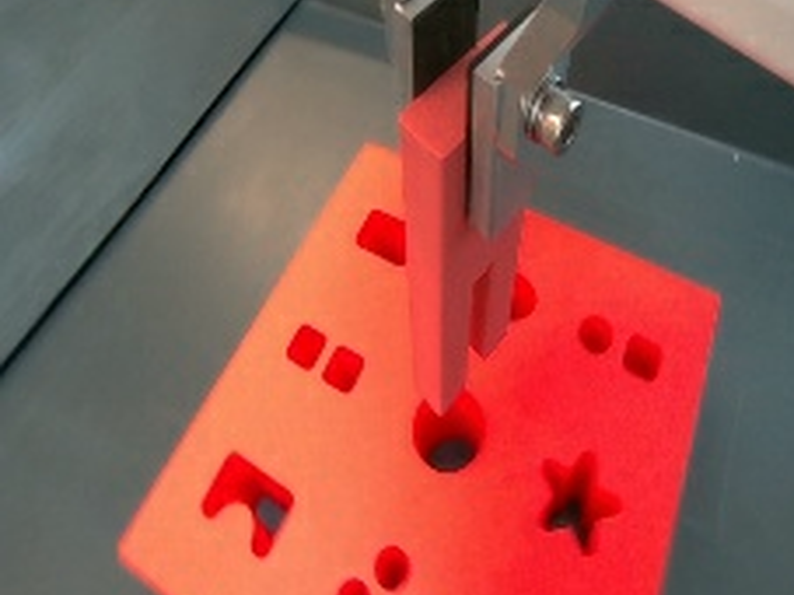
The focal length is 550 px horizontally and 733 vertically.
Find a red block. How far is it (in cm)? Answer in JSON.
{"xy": [372, 554], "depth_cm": 24.7}
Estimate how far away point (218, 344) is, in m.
0.361
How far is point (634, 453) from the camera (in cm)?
26.0
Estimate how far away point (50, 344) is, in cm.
36.8
